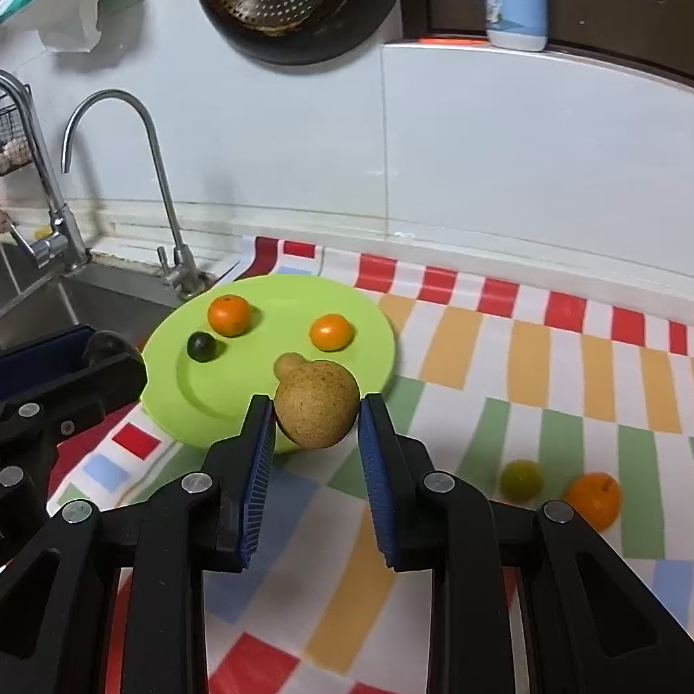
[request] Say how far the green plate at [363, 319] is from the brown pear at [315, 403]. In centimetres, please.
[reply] The brown pear lies at a distance from the green plate of about 25.3 centimeters.
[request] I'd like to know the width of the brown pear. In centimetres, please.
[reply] The breadth of the brown pear is about 2.6 centimeters.
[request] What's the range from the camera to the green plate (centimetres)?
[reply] The distance from the camera to the green plate is 36.3 centimeters.
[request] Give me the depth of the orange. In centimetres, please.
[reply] The distance from the camera to the orange is 17.7 centimeters.
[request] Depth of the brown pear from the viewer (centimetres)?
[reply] The camera's distance to the brown pear comes out to 11.4 centimeters.
